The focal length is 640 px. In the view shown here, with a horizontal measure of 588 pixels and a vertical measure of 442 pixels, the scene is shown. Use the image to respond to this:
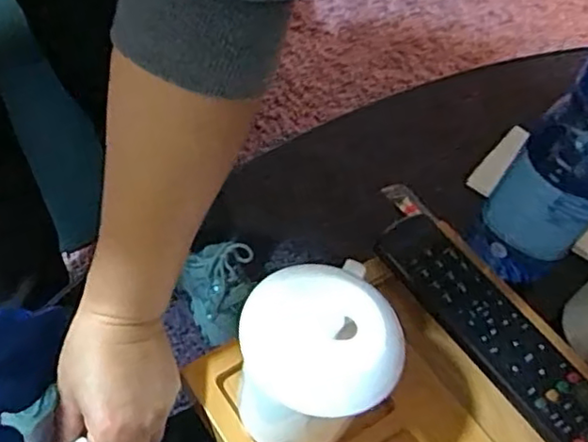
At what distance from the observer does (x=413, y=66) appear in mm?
1322

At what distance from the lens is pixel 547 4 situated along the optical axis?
4.871 ft

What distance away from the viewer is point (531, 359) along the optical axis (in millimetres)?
436

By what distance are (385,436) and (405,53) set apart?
1.058 metres

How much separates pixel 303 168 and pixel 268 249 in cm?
20.0

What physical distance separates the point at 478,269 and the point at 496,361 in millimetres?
70

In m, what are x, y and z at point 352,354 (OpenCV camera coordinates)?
(0.027, 0.067, 0.323)

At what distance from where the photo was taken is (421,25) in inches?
55.11

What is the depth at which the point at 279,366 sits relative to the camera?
319 millimetres

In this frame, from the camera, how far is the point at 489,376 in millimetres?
443

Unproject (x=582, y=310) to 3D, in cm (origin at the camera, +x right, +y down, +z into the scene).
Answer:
(19.4, 6.3, 47.4)

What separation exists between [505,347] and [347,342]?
161mm

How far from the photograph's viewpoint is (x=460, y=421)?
424 mm

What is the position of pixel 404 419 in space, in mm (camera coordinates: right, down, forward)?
(67, 128, 419)

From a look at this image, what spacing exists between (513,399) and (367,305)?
0.534 ft

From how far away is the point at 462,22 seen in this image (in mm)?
1434

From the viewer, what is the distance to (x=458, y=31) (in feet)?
4.665
